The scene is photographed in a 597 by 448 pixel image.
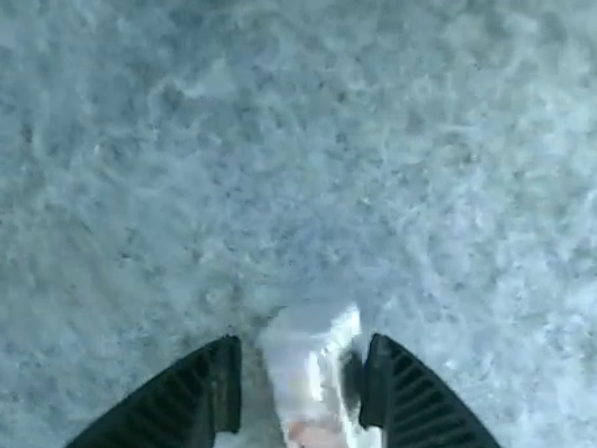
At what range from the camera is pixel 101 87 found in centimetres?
11.4

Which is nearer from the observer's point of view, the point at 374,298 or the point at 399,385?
the point at 399,385

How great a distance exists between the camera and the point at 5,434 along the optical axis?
0.438 feet

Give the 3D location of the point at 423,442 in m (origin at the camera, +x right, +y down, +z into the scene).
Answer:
(0.020, 0.035, 0.094)

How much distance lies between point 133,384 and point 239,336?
1.06 inches

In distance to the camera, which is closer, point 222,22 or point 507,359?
point 222,22

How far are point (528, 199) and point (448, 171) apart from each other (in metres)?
0.018

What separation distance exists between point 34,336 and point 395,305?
79mm

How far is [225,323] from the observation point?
5.04 inches

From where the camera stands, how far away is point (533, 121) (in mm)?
119

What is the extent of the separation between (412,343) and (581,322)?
0.037 meters

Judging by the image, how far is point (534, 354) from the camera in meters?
0.133

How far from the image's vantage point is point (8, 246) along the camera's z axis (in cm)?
12.1

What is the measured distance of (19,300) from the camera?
12.5 centimetres

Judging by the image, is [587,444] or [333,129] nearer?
[333,129]

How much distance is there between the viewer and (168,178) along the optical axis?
0.119 meters

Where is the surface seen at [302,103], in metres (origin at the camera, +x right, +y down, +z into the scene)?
(0.001, -0.024, 0.116)

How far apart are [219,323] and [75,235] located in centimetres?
3.5

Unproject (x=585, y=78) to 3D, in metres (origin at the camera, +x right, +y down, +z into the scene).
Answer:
(0.056, -0.028, 0.118)

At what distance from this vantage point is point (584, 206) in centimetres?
12.4

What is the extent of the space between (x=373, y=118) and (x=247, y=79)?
2.6 centimetres
